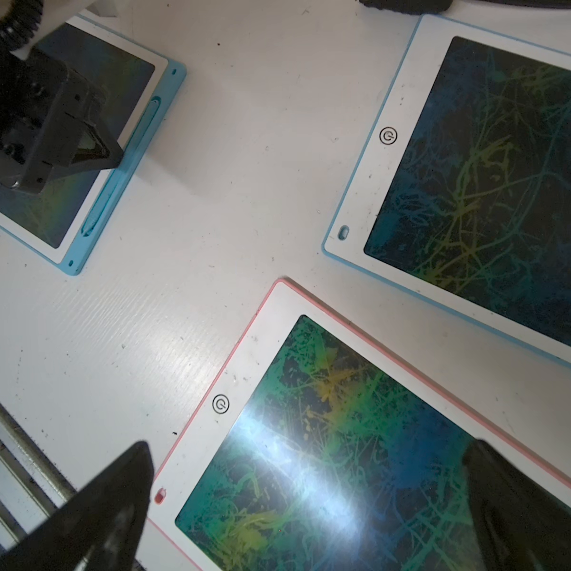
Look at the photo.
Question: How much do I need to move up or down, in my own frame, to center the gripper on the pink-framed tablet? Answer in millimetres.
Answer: down by 115

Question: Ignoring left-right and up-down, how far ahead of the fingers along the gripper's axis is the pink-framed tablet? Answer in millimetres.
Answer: 77

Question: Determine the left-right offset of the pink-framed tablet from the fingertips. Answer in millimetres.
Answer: right by 7

